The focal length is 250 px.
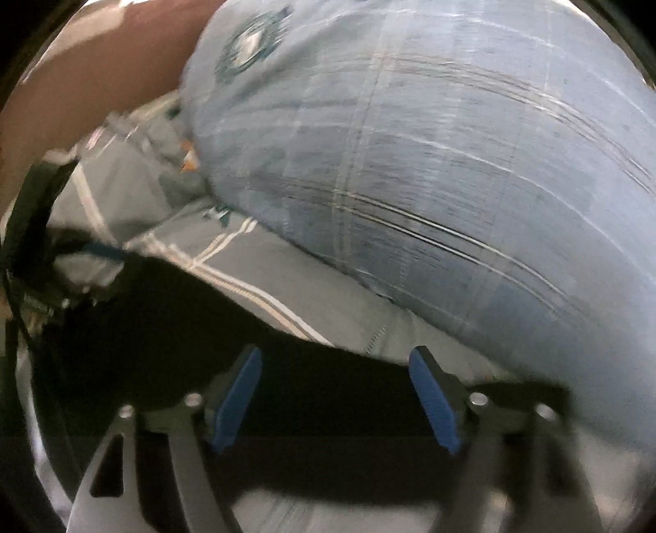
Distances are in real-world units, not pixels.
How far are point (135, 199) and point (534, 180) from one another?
512 millimetres

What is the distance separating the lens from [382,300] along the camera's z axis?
0.878 feet

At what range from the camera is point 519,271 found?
0.19 meters

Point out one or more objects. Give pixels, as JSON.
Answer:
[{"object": "brown headboard", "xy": [103, 62]}, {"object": "pants", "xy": [172, 320]}]

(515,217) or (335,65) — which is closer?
(515,217)

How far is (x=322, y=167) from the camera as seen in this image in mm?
263

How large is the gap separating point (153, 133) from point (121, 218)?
0.17m

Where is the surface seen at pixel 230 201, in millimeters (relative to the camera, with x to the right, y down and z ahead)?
(-166, -129, 367)

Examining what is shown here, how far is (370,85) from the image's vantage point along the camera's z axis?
0.657 feet

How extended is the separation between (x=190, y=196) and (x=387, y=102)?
346 mm

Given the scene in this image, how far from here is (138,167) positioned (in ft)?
0.96

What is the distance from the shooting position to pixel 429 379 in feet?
0.31

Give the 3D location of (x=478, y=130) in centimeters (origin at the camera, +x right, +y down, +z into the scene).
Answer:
(12.9, -13.5, 16.9)

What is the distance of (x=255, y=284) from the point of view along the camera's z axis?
0.851ft

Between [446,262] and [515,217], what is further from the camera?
[446,262]

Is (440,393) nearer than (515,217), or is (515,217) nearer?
(440,393)

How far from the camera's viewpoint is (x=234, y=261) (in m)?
0.28

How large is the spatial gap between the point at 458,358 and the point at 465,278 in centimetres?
8.2
